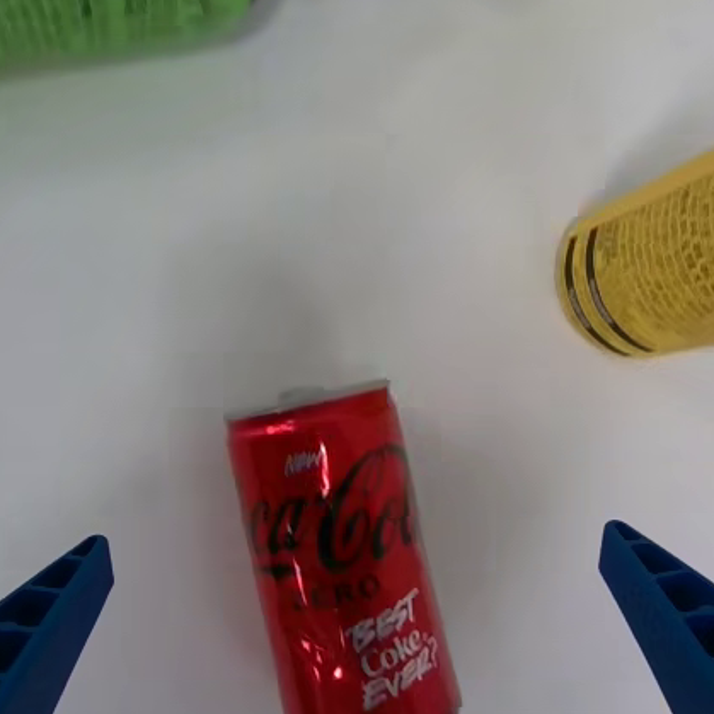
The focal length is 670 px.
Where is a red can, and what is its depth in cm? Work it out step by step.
Position in the image: (348, 583)
Edge pixels: (260, 602), (427, 565)
Apparent size = √((427 - 260)² + (602 - 565)²) = 171 px
Physical size ≈ 4.8 cm
Depth = focal length · physical size / apparent size = 670 · 4.8 / 171 = 18.8 cm
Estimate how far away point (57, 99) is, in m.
0.219
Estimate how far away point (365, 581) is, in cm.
17.8
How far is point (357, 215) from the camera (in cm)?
24.5
